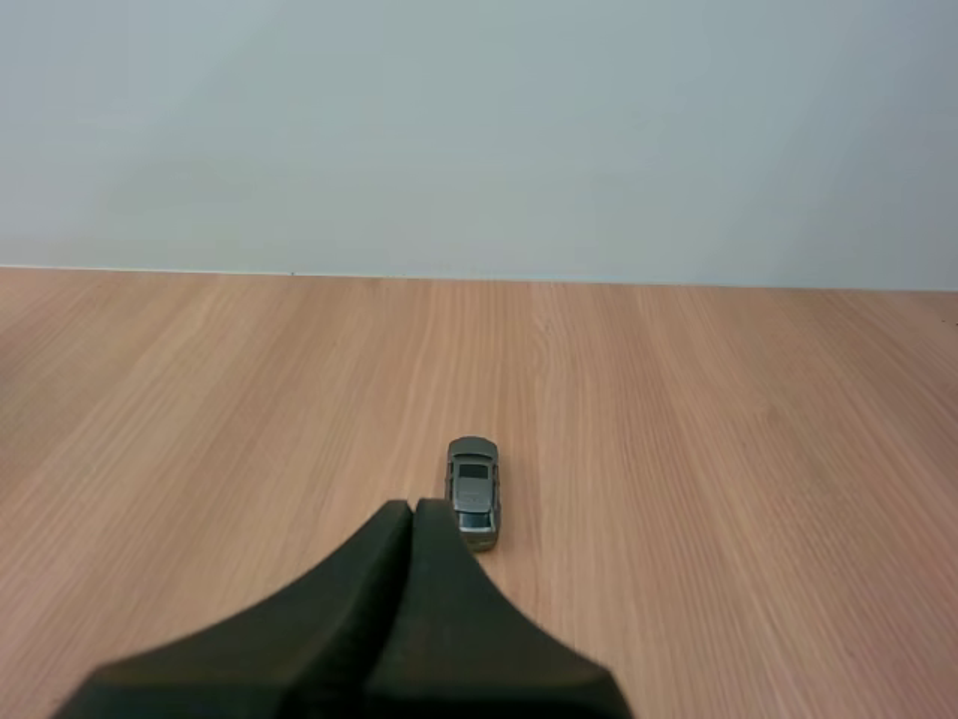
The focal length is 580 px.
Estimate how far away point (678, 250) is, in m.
0.47
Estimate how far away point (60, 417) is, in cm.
33.9
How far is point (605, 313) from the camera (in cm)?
44.4
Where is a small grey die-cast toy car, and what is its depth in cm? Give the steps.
Location: (470, 465)
Edge pixels: (446, 494), (499, 494)
Apparent span = 499 - 446 = 53 px
Physical span ~ 2.4 cm
Distance from the camera = focal length * physical span / apparent span = 580 * 2.4 / 53 = 26.3 cm
